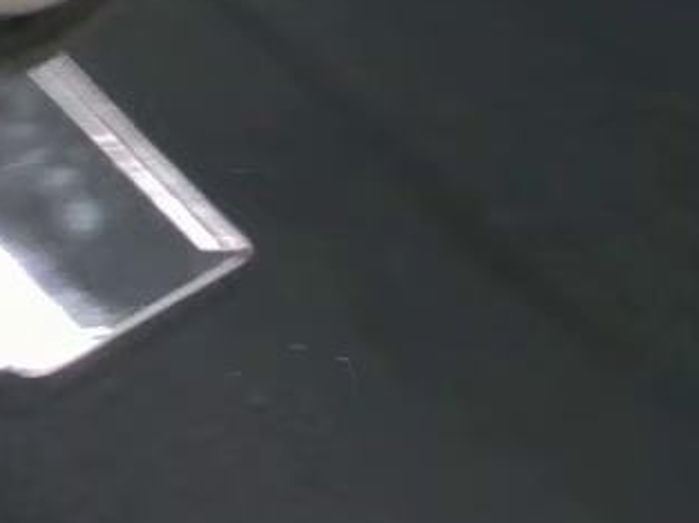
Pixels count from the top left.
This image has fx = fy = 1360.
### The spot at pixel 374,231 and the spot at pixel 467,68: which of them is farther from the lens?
The spot at pixel 467,68

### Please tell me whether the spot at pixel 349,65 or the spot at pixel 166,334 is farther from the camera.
The spot at pixel 349,65

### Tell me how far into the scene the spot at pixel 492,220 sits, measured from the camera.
Approximately 52 cm

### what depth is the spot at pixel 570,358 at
Approximately 49 cm

